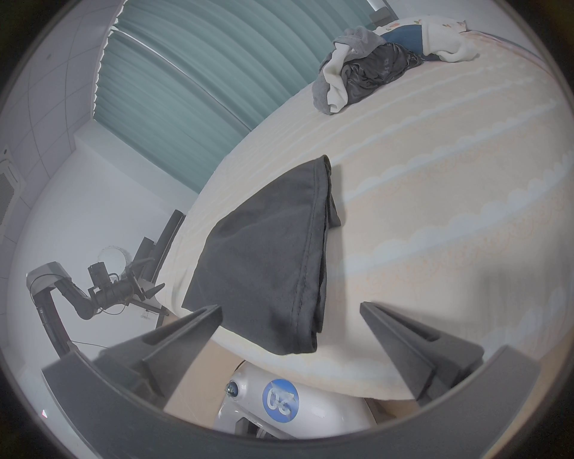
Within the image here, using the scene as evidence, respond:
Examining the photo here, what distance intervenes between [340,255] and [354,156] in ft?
0.433

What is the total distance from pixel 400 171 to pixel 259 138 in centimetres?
73.3

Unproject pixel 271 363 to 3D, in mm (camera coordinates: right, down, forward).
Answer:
(-15, 128, 120)

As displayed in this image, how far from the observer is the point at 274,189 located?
20.5 cm

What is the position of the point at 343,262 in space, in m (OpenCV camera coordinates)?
(0.047, 0.027, 0.122)

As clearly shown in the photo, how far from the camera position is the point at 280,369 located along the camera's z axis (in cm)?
11.1

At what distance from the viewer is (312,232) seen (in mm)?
138

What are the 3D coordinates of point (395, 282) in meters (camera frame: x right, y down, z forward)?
(0.073, 0.035, 0.088)

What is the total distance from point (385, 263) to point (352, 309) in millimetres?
41

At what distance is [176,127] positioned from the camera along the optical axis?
149.5cm

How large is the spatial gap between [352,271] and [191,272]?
0.428 meters

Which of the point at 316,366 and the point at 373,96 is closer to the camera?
the point at 316,366

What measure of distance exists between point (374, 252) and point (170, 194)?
9.584ft

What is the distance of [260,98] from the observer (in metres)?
1.256

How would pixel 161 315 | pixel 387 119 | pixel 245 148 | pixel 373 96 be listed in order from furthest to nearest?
pixel 161 315 → pixel 245 148 → pixel 373 96 → pixel 387 119

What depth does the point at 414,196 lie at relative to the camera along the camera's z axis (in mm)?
104

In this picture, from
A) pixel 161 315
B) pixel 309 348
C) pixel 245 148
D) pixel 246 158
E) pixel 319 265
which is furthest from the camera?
pixel 161 315

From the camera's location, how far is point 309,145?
0.276 metres

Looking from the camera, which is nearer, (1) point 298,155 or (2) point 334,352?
(2) point 334,352

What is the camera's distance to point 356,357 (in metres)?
0.079

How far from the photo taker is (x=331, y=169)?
0.195 metres

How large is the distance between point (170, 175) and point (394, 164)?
306.1 centimetres

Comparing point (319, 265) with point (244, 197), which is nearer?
point (319, 265)
